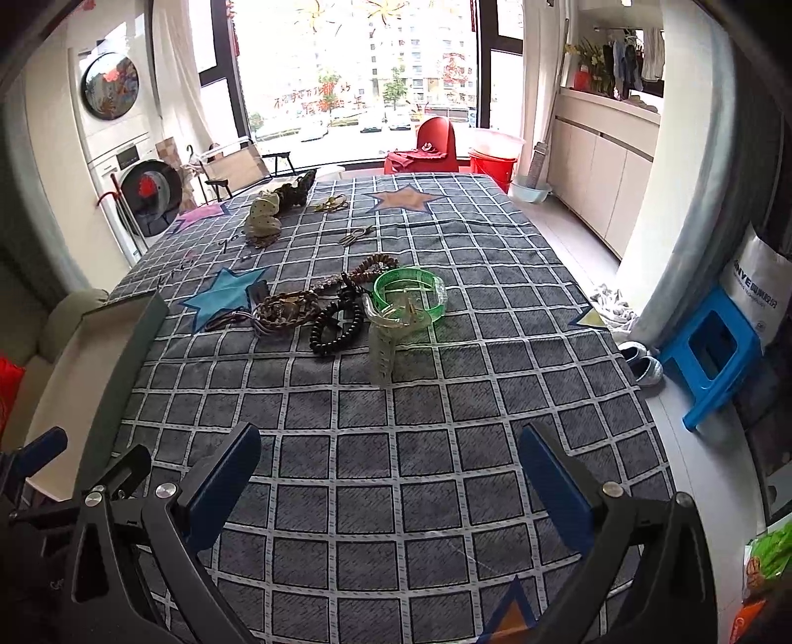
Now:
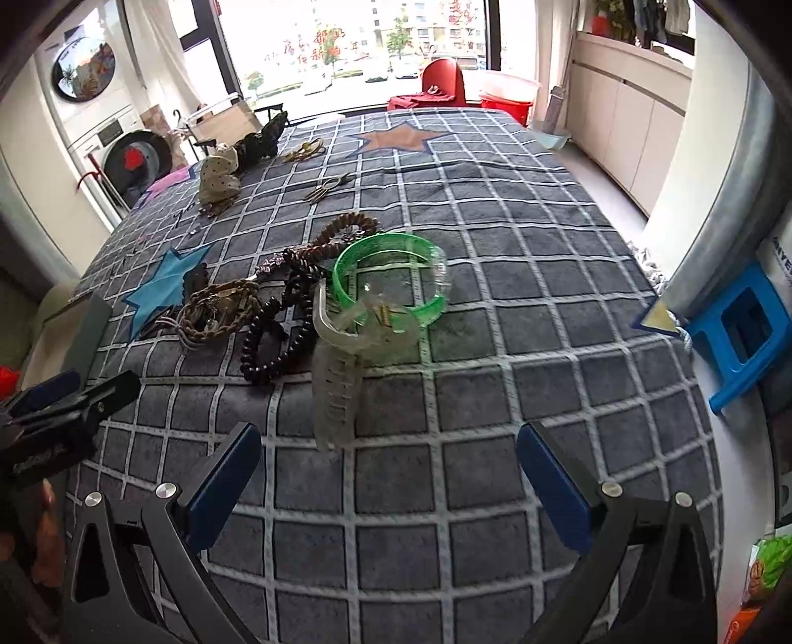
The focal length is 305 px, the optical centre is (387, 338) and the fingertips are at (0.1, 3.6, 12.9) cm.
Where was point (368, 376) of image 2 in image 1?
[398, 350]
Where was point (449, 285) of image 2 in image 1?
[446, 299]
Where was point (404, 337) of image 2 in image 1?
[422, 323]
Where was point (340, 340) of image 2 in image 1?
[387, 322]
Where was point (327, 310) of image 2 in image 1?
[374, 308]
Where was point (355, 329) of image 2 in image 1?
[395, 317]
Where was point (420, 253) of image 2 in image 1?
[426, 281]
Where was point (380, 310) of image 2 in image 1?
[409, 306]
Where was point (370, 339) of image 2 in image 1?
[404, 322]
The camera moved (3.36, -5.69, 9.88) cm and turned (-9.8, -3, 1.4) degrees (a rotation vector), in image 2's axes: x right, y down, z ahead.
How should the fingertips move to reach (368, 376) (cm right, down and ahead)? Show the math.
In image 1: (398, 350)
Lens distortion: small
Corrected for the turn = (398, 350) rotated by (9.8, 3, -1.4) degrees = (414, 297)
Shift in y = 297 − 376 = -79 px
Pixels from centre = 297 − 338 = -41 px
Depth = (focal length × move down − pixels from centre × move ahead) ÷ shift = (305 × (-5.69) − (-41) × 9.88) ÷ (-79) = (-1735.45 − (-405.08)) ÷ (-79) = -1330.37 ÷ (-79) = 16.8 cm
Right of the camera = (x − centre x) × depth ÷ focal length = (368 − 387) × 16.8 ÷ 305 = -1.0 cm
Down from the camera = (y − centre y) × depth ÷ focal length = (376 − 338) × 16.8 ÷ 305 = 2.1 cm
Offset = (right, down, depth) − fingertips = (-1.0, 2.1, 16.8) − (0.1, 3.6, 12.9) = (-1.1, -1.5, 3.9) cm
Is that point where the fingertips would close? no
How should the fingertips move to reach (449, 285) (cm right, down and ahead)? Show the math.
In image 1: (446, 299)
Lens distortion: small
Corrected for the turn = (446, 299) rotated by (9.8, 3, -1.4) degrees = (464, 242)
Shift in y = 242 − 285 = -43 px
Pixels from centre = 242 − 338 = -96 px
Depth = (focal length × move down − pixels from centre × move ahead) ÷ shift = (305 × (-5.69) − (-96) × 9.88) ÷ (-43) = (-1735.45 − (-948.48)) ÷ (-43) = -786.97 ÷ (-43) = 18.3 cm
Right of the camera = (x − centre x) × depth ÷ focal length = (449 − 387) × 18.3 ÷ 305 = 3.7 cm
Down from the camera = (y − centre y) × depth ÷ focal length = (285 − 338) × 18.3 ÷ 305 = -3.2 cm
Offset = (right, down, depth) − fingertips = (3.7, -3.2, 18.3) − (0.1, 3.6, 12.9) = (3.6, -6.8, 5.4) cm
Is that point where the fingertips would close? no
